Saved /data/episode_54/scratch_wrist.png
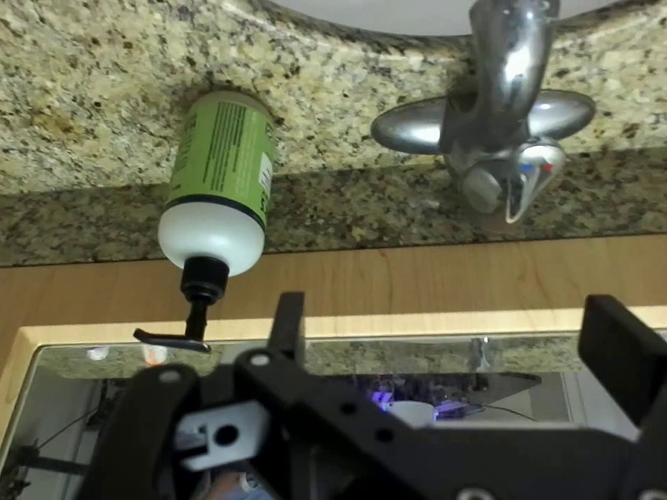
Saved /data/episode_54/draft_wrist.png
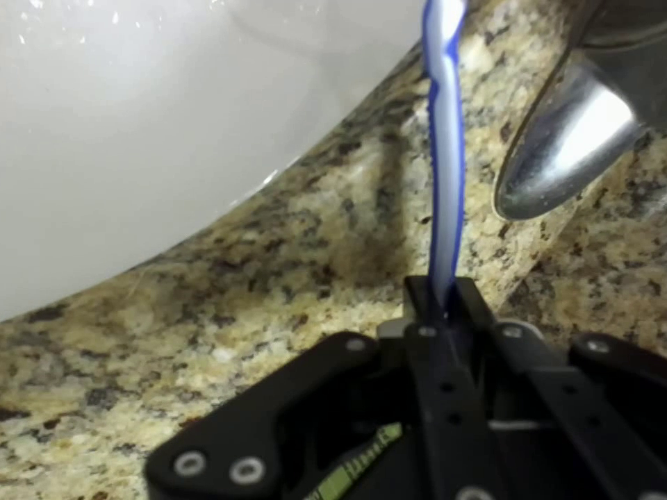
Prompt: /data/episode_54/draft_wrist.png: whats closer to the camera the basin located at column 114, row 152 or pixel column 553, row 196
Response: The basin located at column 114, row 152.

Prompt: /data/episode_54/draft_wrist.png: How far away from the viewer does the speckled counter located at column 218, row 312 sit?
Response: Approx. 15.8 centimeters.

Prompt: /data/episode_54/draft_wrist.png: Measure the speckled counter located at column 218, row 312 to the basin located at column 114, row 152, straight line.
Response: Approx. 5.5 centimeters.

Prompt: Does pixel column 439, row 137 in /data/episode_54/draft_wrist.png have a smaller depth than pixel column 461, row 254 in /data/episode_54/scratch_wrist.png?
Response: Yep.

